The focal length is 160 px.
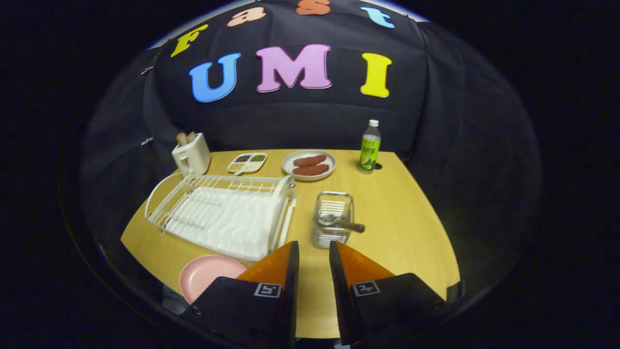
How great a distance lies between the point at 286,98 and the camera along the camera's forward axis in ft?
2.150

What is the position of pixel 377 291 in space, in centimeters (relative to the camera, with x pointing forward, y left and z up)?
(5.8, -3.2, -6.5)

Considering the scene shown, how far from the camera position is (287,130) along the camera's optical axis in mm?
763

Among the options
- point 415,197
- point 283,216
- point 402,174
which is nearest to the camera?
point 283,216

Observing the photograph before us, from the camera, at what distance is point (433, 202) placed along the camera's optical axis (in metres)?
0.765

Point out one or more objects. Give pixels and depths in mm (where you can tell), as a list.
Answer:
- dish rack (223, 213): 377 mm
- wire basket (333, 230)
- table (401, 227): 342 mm

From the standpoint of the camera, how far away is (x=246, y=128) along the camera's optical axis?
0.740 m

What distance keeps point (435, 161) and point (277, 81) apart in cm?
97.0

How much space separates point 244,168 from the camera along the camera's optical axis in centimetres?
57.7

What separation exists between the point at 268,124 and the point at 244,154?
0.214m

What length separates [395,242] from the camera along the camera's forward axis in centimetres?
30.6

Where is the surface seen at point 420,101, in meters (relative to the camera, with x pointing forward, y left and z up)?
(0.651, -0.609, 0.528)

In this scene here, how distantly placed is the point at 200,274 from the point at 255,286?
0.297 m

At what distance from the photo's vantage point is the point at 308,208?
41.0 cm

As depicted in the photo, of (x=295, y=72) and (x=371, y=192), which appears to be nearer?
(x=371, y=192)

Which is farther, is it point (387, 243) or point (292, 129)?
point (292, 129)

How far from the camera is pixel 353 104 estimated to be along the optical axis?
0.685 meters

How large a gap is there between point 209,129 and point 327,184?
758mm
